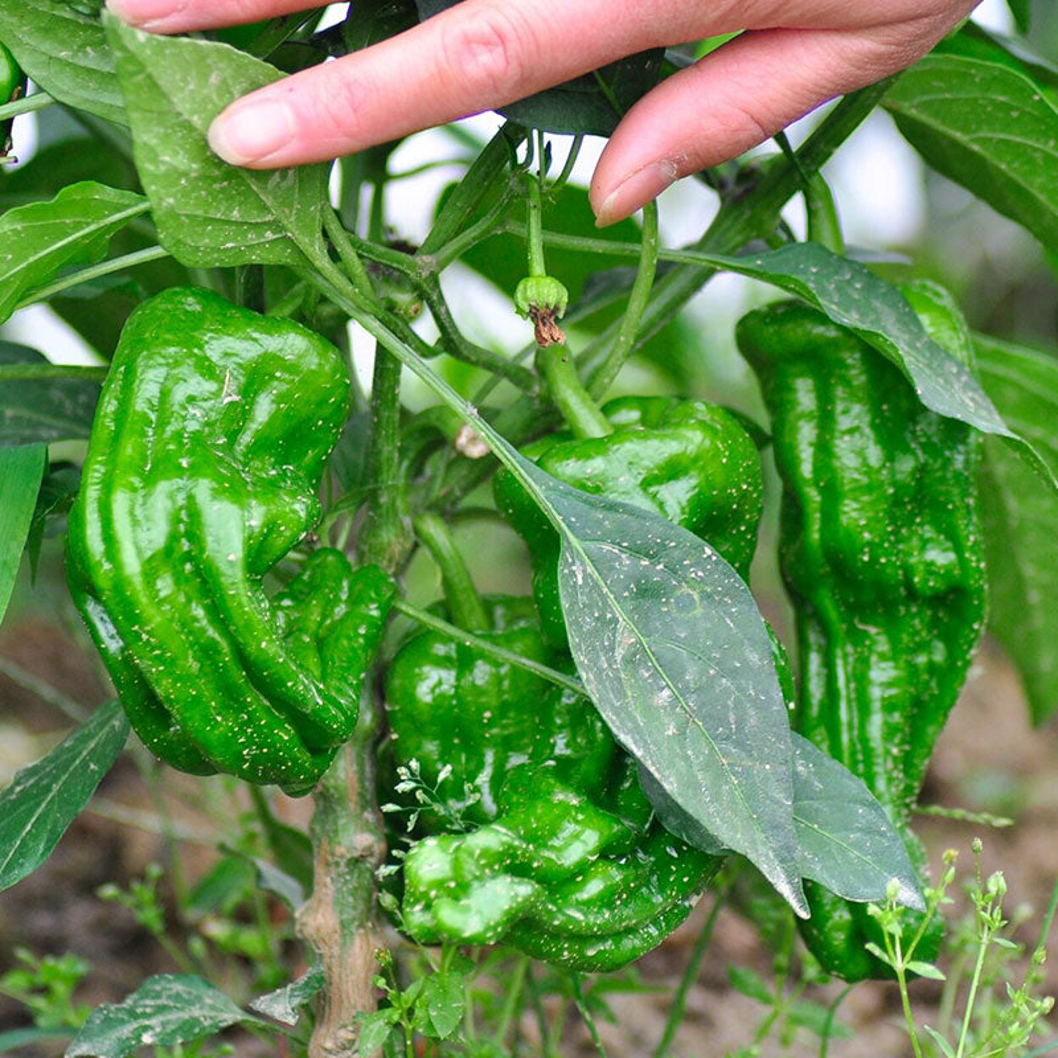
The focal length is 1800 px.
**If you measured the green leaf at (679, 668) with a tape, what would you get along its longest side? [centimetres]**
8.3

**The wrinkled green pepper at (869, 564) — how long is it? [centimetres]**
12.8

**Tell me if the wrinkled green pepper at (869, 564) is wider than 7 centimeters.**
no

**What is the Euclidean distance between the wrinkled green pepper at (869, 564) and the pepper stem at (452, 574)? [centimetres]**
7.7

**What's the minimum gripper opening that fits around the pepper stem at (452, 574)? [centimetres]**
0.5

